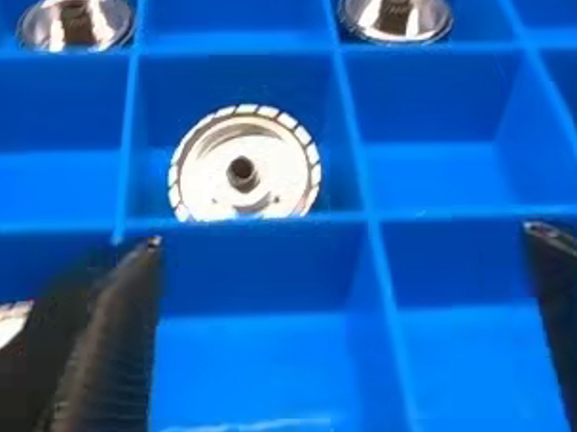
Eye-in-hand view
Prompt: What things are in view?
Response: A blue divided tray, several shiny round metal parts, and two dark gripper fingers.

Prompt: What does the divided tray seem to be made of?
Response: It seems to be made of blue plastic.

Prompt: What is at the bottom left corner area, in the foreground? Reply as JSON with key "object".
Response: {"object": "dark gripper finger"}

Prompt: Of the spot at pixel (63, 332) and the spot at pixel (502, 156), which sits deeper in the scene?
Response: It would be the spot at pixel (502, 156).

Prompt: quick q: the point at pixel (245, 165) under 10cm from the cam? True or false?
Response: False

